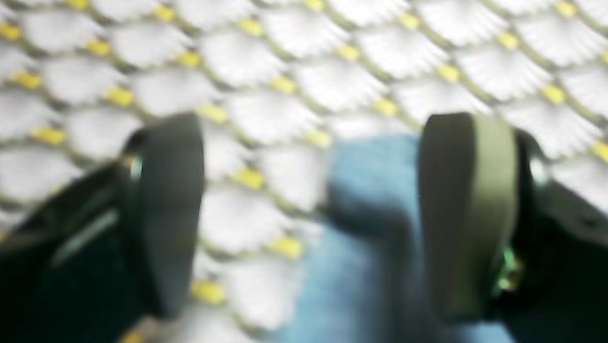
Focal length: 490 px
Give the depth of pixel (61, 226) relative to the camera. 76mm.
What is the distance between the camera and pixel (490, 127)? 89mm.
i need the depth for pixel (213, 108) 179mm.
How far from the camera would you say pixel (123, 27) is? 193mm.
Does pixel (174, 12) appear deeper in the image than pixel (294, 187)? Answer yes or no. Yes.
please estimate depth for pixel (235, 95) 181mm.
